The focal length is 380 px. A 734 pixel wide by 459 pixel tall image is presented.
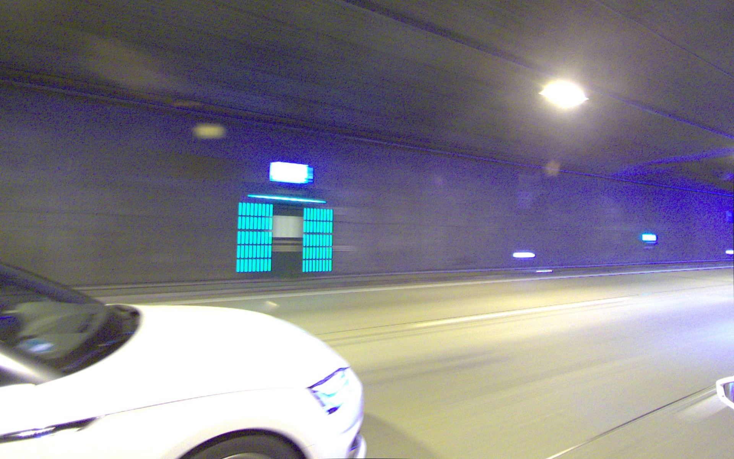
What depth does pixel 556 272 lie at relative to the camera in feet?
46.1

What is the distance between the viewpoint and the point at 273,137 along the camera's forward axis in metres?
10.4

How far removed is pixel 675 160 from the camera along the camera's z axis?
66.2ft

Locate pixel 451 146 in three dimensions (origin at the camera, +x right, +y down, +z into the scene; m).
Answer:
(2.94, -2.98, 13.60)

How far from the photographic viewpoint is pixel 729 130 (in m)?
12.7

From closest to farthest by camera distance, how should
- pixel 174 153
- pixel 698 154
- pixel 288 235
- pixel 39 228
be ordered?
pixel 39 228, pixel 174 153, pixel 288 235, pixel 698 154

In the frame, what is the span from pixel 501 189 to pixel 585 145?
11.6 ft

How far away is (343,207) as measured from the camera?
11469mm

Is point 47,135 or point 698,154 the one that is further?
point 698,154

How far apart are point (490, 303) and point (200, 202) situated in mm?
7260

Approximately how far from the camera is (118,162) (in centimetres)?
859

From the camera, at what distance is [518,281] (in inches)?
442

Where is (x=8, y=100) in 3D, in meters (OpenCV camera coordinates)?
(-7.34, -2.57, 7.66)

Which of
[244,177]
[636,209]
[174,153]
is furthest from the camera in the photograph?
[636,209]

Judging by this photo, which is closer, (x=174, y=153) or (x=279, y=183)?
(x=174, y=153)

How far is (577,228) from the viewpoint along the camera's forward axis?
17469 mm

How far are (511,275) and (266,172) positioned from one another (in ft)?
28.2

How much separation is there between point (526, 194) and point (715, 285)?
21.7 feet

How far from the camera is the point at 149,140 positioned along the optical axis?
29.2 ft

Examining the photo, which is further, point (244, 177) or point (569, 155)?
point (569, 155)

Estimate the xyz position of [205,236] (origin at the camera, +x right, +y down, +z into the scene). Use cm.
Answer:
(-413, 10, 946)

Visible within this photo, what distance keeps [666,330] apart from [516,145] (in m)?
9.62

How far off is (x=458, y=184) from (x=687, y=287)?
7.26 metres
